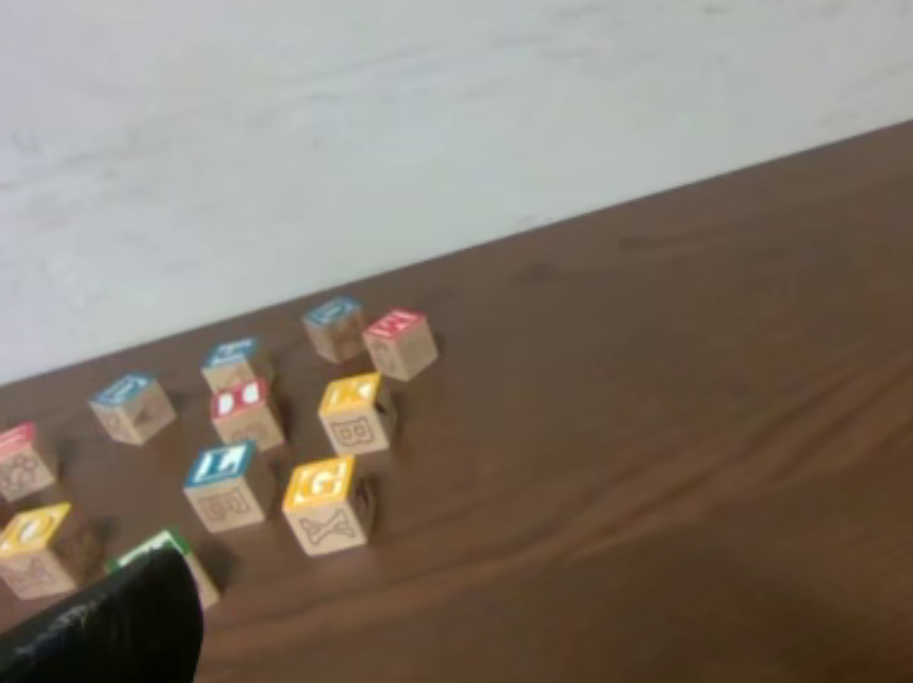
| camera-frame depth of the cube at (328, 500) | 13.5 inches |
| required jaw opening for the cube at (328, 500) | 1.5 inches |
